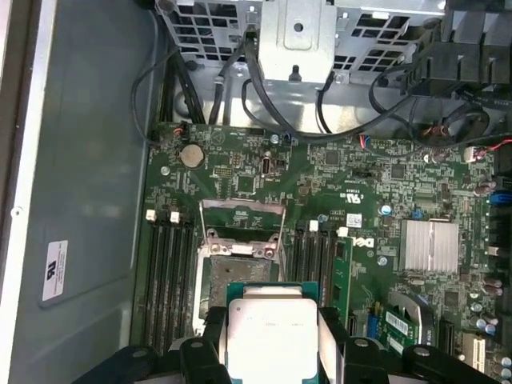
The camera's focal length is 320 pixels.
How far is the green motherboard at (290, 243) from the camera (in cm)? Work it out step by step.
Real size ≈ 30.0 cm
Edge pixels: (139, 236), (485, 253)
Size in the image = √((485 − 139)² + (253 − 236)²) = 346 px
Depth = focal length × real size ÷ size in the image = 320 × 30.0 ÷ 346 = 27.7 cm
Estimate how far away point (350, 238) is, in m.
0.243
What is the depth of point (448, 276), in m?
0.270
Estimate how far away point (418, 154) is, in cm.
27.8
